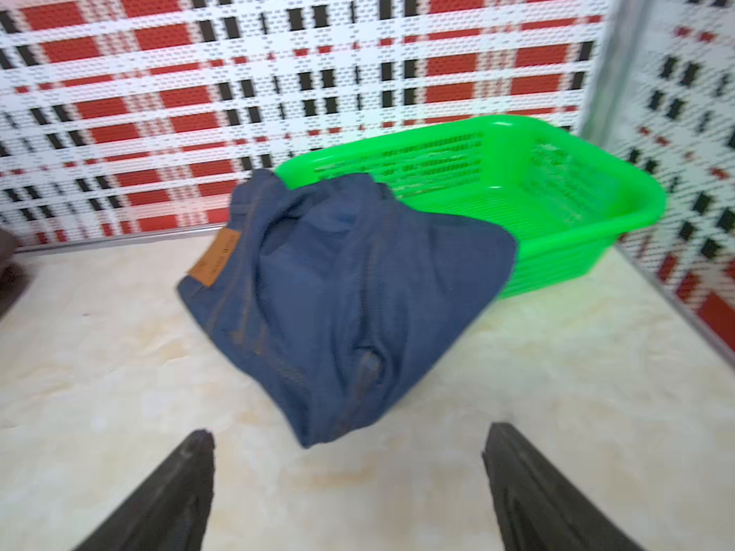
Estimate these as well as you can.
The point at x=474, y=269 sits 28 cm from the camera.
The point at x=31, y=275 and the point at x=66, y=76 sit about 27 cm from each other.
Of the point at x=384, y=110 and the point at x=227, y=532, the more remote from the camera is the point at x=384, y=110.
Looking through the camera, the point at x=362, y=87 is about 48 cm away.
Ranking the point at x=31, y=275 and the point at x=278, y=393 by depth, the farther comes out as the point at x=31, y=275.
